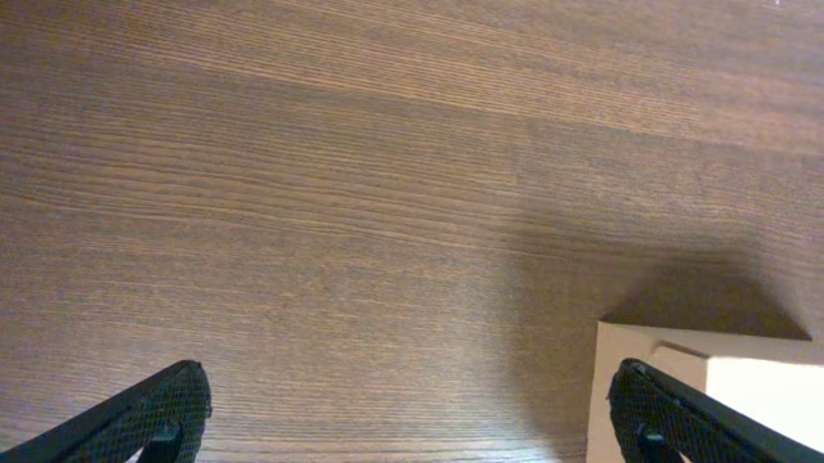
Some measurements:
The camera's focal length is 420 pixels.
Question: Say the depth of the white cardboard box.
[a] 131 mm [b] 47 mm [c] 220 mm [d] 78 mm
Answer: [c]

